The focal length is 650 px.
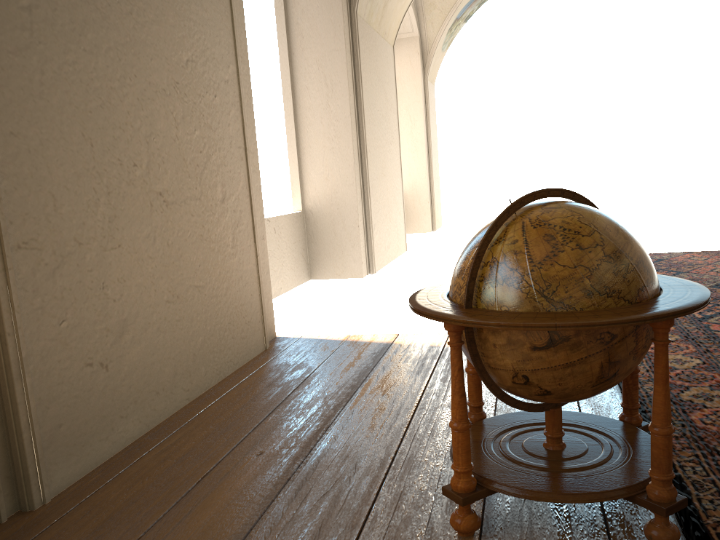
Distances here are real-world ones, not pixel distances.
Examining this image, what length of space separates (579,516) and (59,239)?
3.00 metres

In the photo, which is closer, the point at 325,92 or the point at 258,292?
the point at 258,292

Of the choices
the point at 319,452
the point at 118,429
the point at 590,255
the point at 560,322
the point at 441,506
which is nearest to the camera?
the point at 560,322

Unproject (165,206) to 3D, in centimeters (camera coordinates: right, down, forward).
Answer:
(-139, -45, 462)

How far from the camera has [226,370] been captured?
5.42 metres

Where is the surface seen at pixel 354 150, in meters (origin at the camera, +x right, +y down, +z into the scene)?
(-0.08, -1.89, 10.26)

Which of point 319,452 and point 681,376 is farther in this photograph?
point 681,376

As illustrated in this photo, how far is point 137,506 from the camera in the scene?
127 inches

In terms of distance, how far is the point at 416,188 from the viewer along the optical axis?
58.7ft

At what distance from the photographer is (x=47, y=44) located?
3.54 m

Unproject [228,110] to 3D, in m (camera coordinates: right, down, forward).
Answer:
(-1.15, -1.40, 5.70)

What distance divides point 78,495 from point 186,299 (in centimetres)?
176

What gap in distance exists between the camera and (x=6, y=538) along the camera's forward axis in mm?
3018

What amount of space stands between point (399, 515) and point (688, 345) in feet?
11.2

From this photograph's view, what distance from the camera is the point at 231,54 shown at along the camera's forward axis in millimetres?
5788

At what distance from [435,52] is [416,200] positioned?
403 cm

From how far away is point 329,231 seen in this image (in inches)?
412

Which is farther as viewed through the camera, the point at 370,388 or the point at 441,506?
the point at 370,388

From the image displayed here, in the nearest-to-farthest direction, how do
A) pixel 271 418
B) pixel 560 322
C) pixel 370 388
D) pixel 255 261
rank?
1. pixel 560 322
2. pixel 271 418
3. pixel 370 388
4. pixel 255 261

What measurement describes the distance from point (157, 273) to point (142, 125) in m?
1.01

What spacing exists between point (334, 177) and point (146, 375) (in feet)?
21.2

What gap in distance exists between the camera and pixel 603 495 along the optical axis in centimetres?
256

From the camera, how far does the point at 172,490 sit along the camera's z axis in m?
3.38
